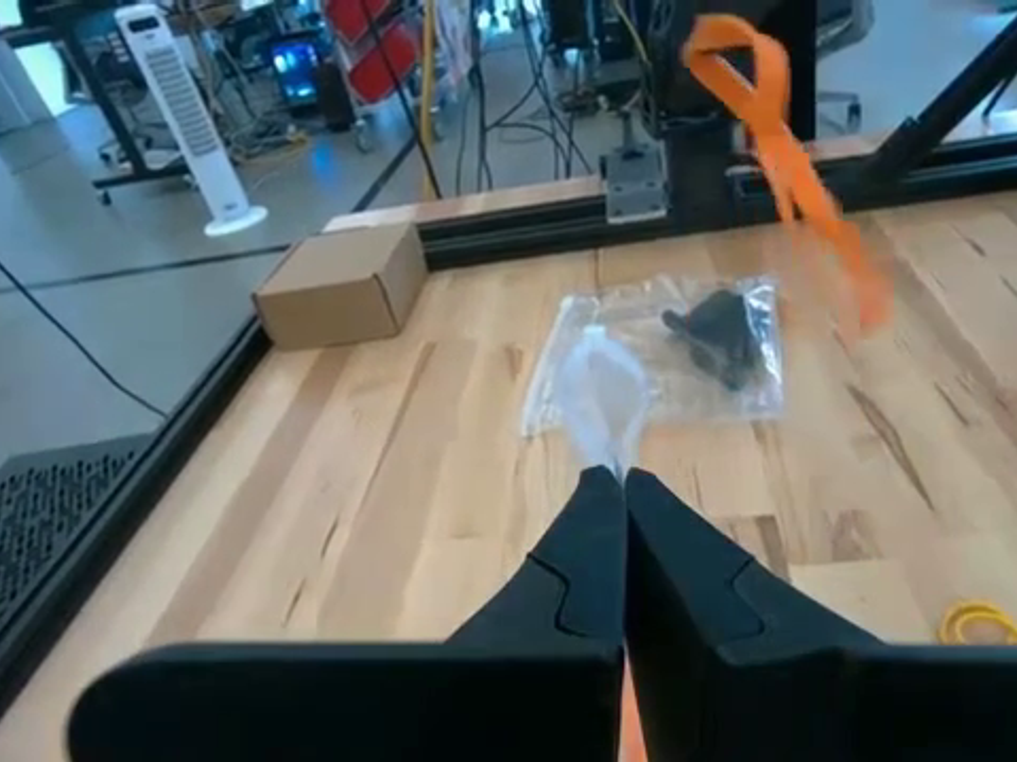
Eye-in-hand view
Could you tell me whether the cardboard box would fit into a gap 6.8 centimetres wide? no
